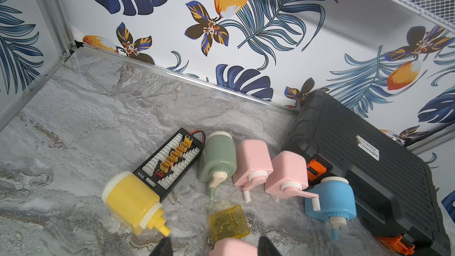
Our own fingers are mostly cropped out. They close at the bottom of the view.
Query: What's the distance from my viewpoint to the connector board at column 171, row 161? Reply in plain English.
Result: It's 330 millimetres away.
Query: Where does the connector board at column 171, row 161 sit, left or right, with respect to the gripper? Reply in plain English.
Result: left
Query: Depth reading at the green sharpener at column 219, row 159? Reply in plain English.
Result: It's 292 millimetres away.
Query: gripper has to go left to reach the black case at column 364, row 175? True or false?
Result: False
Query: For the green sharpener at column 219, row 159, what's the left/right correction for the gripper? Reply in plain English.
Result: Probably 6 millimetres right.
Query: if the hand moves 600 millimetres straight ahead, does it still fall short of the black case at column 364, row 175
True or false?
Result: False
